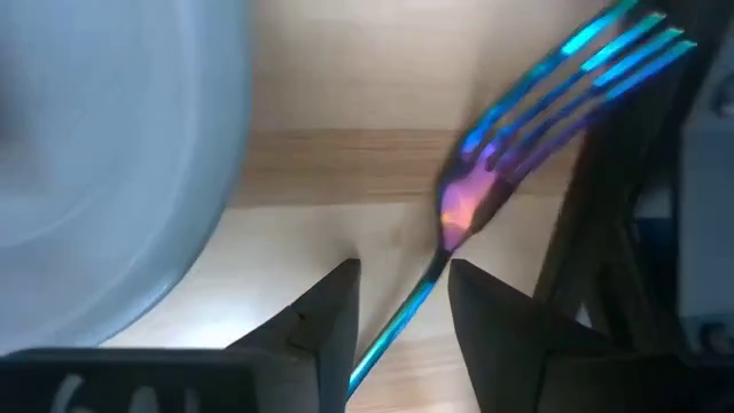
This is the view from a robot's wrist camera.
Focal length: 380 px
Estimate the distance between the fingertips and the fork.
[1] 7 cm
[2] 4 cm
[2] 4 cm
